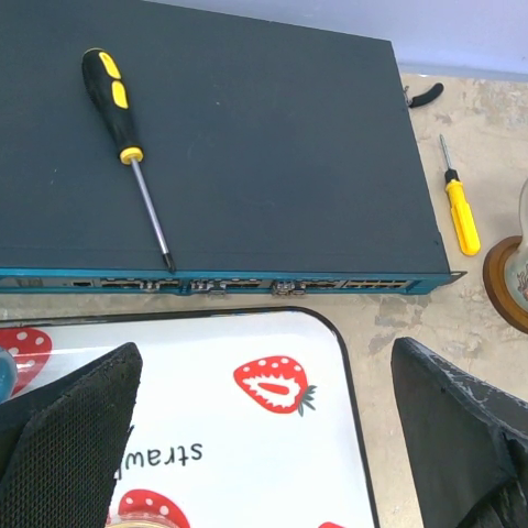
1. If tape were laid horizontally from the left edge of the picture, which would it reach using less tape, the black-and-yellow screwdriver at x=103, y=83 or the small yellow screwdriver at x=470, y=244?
the black-and-yellow screwdriver
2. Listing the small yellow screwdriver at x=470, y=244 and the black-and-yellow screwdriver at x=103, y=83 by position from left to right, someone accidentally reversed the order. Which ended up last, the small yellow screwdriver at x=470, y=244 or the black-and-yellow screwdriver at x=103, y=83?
the black-and-yellow screwdriver
